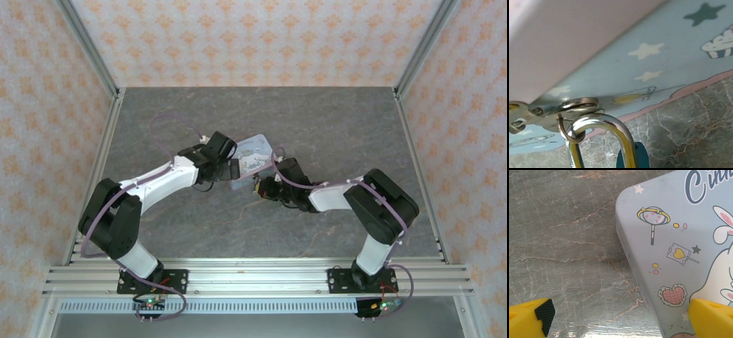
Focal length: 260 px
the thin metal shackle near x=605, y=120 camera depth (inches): 3
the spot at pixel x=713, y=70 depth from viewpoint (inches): 3
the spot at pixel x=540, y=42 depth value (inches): 2
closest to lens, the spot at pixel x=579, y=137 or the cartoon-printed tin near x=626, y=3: cartoon-printed tin near x=626, y=3
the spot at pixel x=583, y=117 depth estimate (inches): 3
